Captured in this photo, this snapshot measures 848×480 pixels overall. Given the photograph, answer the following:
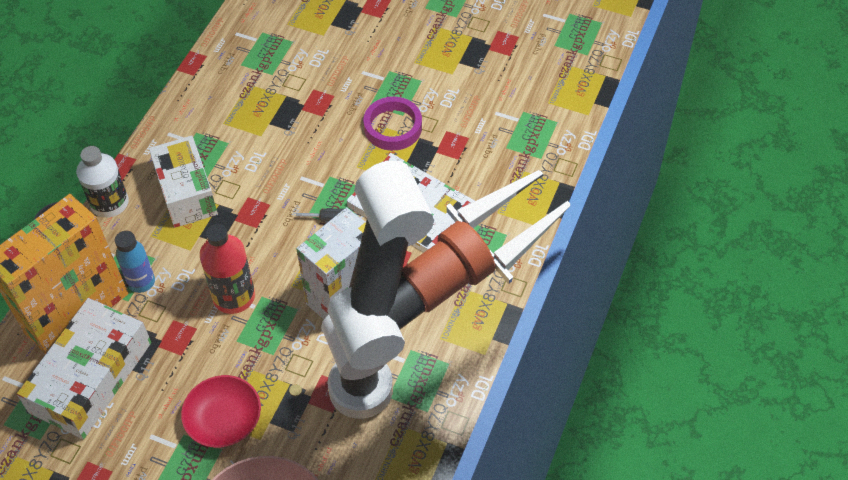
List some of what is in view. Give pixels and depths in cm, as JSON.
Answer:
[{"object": "box", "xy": [85, 368], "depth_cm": 169.7}]

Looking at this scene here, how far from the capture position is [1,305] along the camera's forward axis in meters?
2.90

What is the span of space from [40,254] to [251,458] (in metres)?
0.40

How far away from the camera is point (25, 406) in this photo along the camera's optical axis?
170.7 centimetres

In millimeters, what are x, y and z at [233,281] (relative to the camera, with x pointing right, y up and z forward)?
(-279, -61, 1747)

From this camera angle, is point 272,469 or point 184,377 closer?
point 272,469

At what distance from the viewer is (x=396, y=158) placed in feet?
6.43

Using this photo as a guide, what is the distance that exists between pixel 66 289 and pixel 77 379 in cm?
13.1

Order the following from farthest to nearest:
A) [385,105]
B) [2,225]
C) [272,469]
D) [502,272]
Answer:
[2,225], [385,105], [272,469], [502,272]

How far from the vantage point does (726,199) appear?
304.8cm

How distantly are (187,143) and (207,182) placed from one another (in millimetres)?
88

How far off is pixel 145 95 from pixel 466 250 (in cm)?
204.2

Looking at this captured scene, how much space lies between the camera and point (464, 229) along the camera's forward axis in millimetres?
1447

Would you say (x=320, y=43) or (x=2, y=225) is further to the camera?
(x=2, y=225)

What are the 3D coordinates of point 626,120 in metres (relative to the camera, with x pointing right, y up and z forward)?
(0.303, 0.179, 1.787)

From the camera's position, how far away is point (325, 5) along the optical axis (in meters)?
2.18

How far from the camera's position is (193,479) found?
1670mm

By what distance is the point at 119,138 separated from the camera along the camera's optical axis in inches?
125.20
